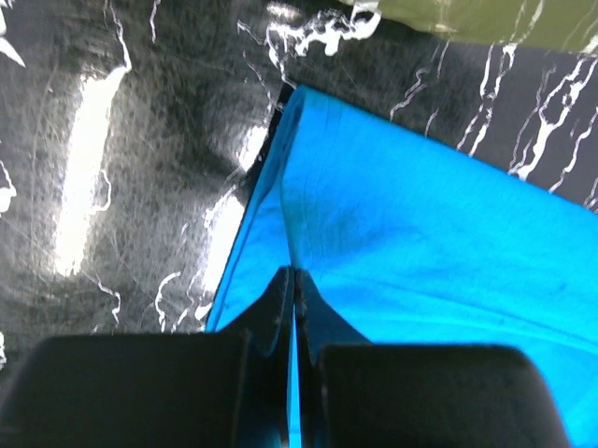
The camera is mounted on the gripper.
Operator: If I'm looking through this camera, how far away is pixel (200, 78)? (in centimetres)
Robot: Approx. 16.1 cm.
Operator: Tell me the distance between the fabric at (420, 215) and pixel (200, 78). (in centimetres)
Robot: Approx. 14.9 cm.
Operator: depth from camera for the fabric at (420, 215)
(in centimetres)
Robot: Approx. 22.7 cm.
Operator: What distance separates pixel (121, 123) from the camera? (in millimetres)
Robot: Approx. 159 mm.
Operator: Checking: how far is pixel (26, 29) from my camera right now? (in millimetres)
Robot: Approx. 136 mm.
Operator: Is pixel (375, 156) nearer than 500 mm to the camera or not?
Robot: Yes.
